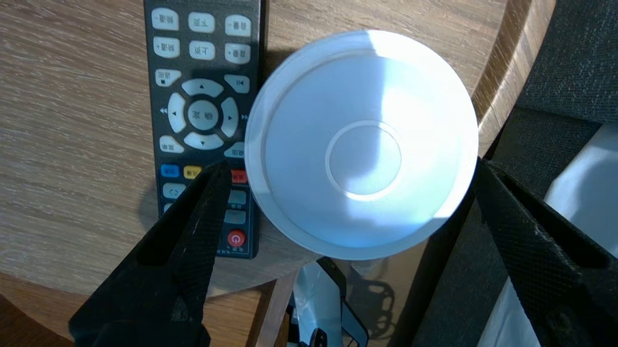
- camera range to the spot at pixel 461,238: 658 mm
- the spot at pixel 52,304 z distance from camera: 305 mm
- z offset the spot at pixel 257,65 from the spot at pixel 434,121: 30 mm
- camera-nearest of the spot at pixel 418,60 and the spot at pixel 54,36: The spot at pixel 418,60
- the spot at pixel 168,101 distance from lens: 133 mm
